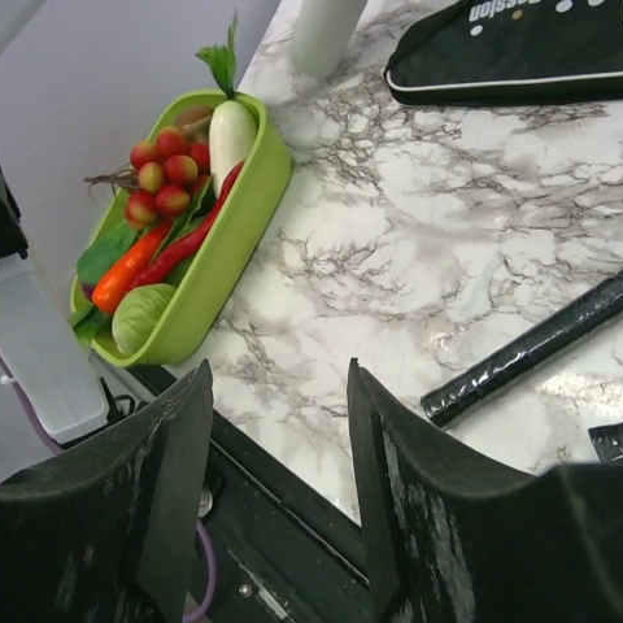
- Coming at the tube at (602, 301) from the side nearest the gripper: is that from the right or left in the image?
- Left.
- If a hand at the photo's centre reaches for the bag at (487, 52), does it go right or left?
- Right.
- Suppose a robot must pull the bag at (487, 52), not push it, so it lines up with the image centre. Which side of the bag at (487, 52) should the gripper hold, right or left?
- Left.
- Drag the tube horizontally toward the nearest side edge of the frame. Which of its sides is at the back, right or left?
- Left.
